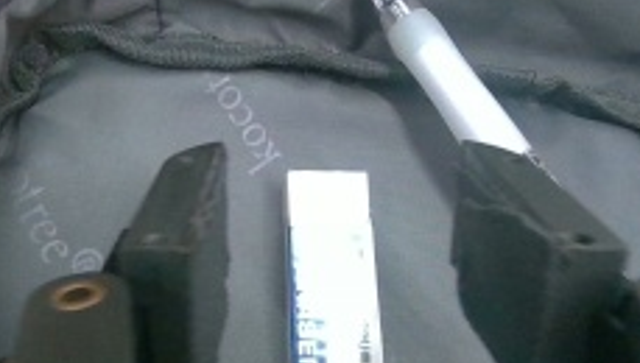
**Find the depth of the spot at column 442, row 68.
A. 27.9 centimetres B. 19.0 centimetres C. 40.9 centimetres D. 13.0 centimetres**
D.

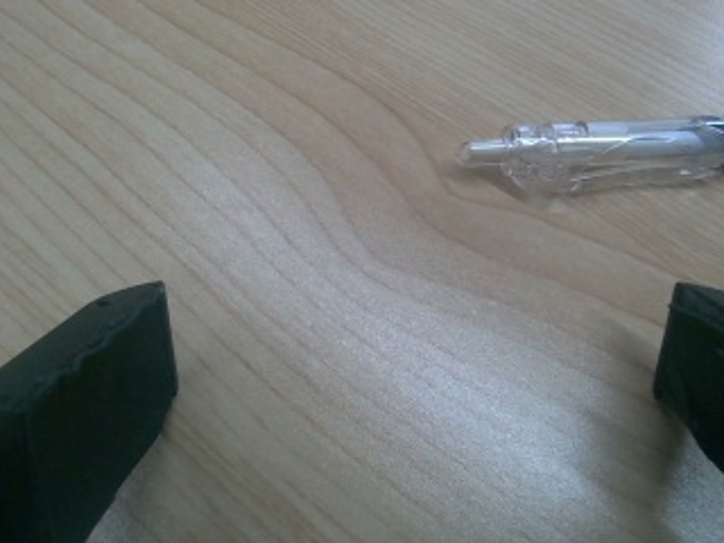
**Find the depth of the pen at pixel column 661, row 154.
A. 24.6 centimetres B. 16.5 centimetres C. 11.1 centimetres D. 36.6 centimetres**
C.

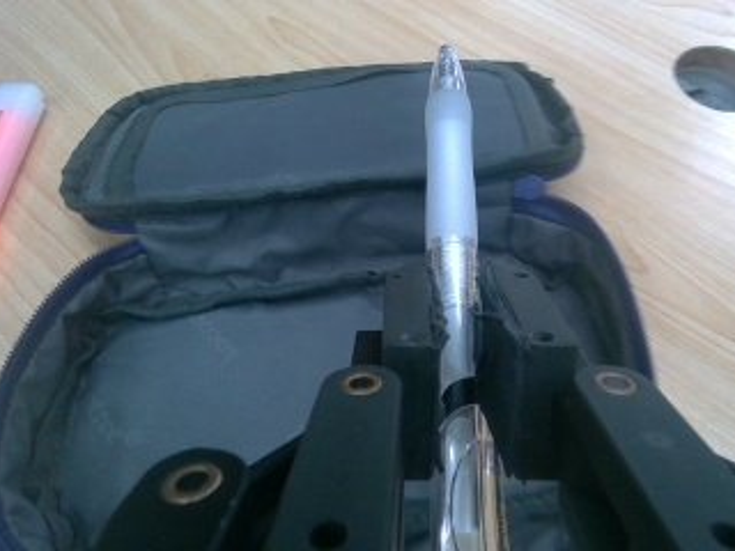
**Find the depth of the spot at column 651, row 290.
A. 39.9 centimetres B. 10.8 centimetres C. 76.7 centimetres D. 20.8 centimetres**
D.

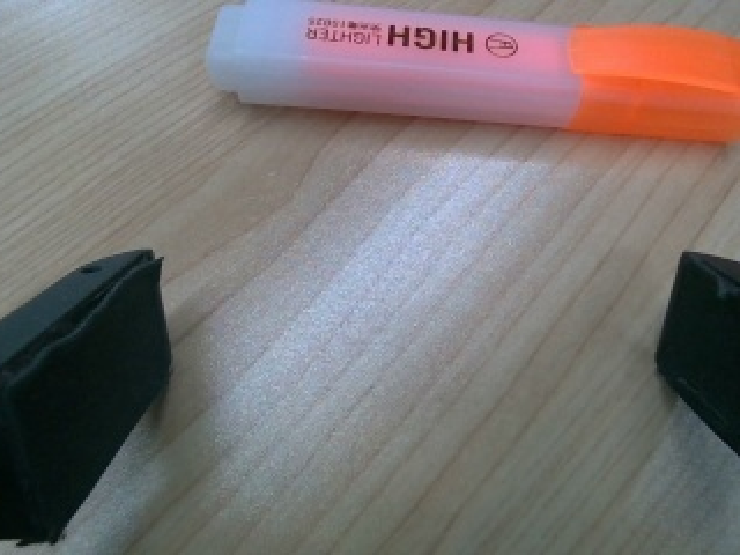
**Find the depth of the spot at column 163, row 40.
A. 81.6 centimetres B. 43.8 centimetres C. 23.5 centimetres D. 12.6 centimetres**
D.

